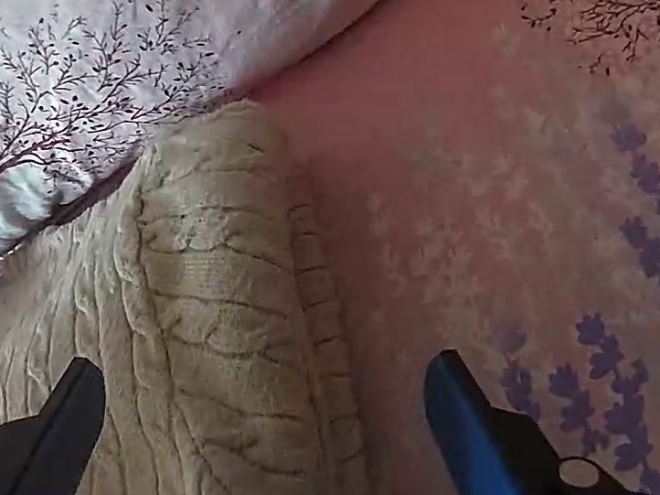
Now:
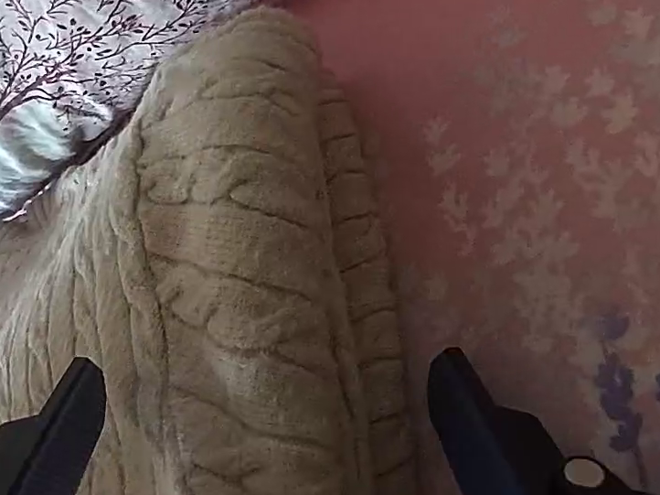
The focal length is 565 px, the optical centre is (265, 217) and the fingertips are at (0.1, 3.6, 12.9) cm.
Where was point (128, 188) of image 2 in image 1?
[132, 239]
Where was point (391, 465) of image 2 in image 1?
[348, 454]
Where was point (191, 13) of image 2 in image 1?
[175, 99]
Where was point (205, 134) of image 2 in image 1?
[203, 197]
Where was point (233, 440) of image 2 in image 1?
[233, 423]
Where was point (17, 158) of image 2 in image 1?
[2, 215]
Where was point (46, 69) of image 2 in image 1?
[42, 137]
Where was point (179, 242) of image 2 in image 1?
[179, 281]
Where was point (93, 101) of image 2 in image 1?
[79, 168]
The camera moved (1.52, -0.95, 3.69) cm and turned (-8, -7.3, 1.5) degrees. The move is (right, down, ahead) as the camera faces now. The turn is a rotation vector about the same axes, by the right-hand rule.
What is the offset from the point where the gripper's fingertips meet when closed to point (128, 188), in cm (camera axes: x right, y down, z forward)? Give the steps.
Same point in image 1: (132, 239)
Lens distortion: small
Corrected for the turn = (132, 239) rotated by (8, 7.3, -1.5) degrees = (205, 163)
Disparity in x = 205 - 128 = 77 px
Pixels from centre = 205 - 265 = -60 px
Depth = (focal length * move right - pixels from centre * move ahead) / disparity = (565 * 1.52 - (-60) * 3.69) / 77 = (858.8 - (-221.4)) / 77 = 1080.2 / 77 = 14.0 cm
Right of the camera = (x - centre x) * depth / focal length = (128 - 265) * 14.0 / 565 = -3.4 cm
Down from the camera = (y - centre y) * depth / focal length = (188 - 217) * 14.0 / 565 = -0.7 cm
From the fingertips = (right, down, depth) - fingertips = (-3.4, -0.7, 14.0) - (0.1, 3.6, 12.9) = (-3.5, -4.3, 1.1) cm
Between the fingers? no
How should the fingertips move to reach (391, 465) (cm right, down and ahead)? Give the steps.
Same point in image 1: (348, 454)
Lens distortion: large, but it has little effect on this depth
Corrected for the turn = (348, 454) rotated by (8, 7.3, -1.5) degrees = (423, 368)
Disparity in y = 368 - 465 = -97 px
Pixels from centre = 368 - 217 = 151 px
Depth = (focal length * move down - pixels from centre * move ahead) / disparity = (565 * (-0.95) - 151 * 3.69) / (-97) = (-536.75 - 557.19) / (-97) = -1093.94 / (-97) = 11.3 cm
Right of the camera ~ 2.7 cm
Down from the camera ~ 5.4 cm
From the fingertips = (right, down, depth) - fingertips = (2.7, 5.4, 11.3) - (0.1, 3.6, 12.9) = (2.6, 1.8, -1.6) cm
Between the fingers? maybe
